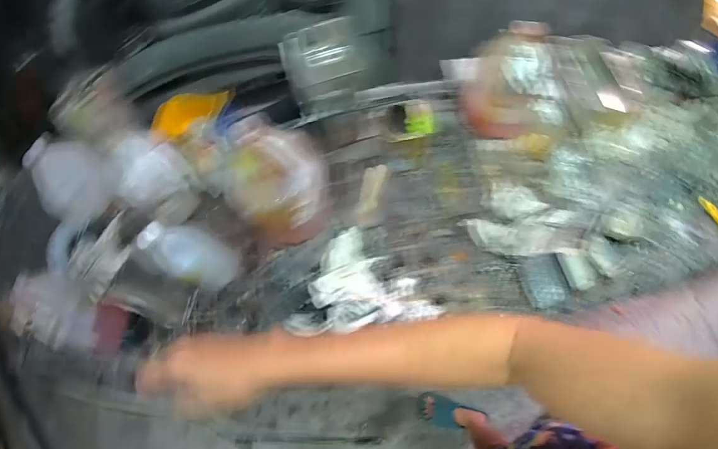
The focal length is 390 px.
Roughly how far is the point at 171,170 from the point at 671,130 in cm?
122.3

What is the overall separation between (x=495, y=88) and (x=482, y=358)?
533 mm

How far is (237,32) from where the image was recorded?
1388mm

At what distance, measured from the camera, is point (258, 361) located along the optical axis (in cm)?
30.1

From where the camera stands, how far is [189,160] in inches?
27.54

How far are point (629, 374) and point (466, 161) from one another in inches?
27.72

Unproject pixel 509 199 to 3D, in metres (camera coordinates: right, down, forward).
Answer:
(0.311, -0.050, 0.753)

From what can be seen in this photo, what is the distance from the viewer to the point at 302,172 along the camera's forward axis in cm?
63.5

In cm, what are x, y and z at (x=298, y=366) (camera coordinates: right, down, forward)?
(-5.4, 11.6, 30.1)

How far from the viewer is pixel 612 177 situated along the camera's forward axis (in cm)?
75.7

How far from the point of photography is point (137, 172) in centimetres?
64.3

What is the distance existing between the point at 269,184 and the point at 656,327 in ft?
5.39

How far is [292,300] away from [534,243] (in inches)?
19.23

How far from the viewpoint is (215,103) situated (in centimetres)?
79.9

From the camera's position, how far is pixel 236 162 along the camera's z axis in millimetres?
586

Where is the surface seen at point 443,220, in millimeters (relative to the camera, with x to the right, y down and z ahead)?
(174, -7, 780)

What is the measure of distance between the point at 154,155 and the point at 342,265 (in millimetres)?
415

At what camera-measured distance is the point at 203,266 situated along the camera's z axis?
735 millimetres
